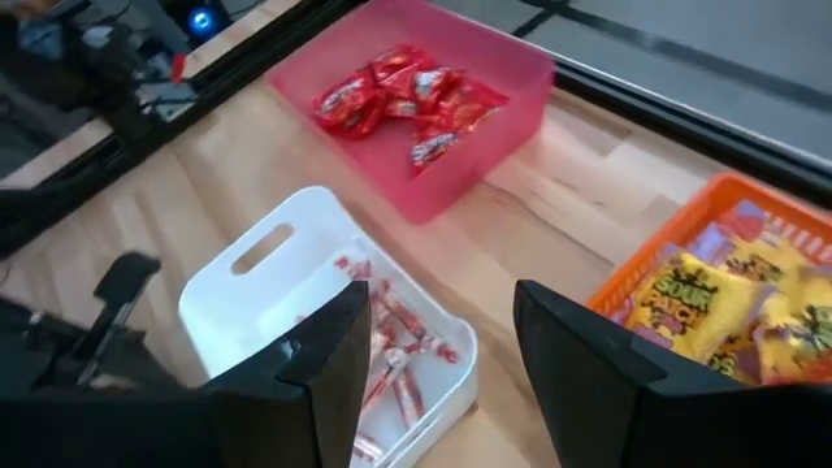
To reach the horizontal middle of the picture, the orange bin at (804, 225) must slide left.
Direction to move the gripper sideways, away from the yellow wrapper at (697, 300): left.
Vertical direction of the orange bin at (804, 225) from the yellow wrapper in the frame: up
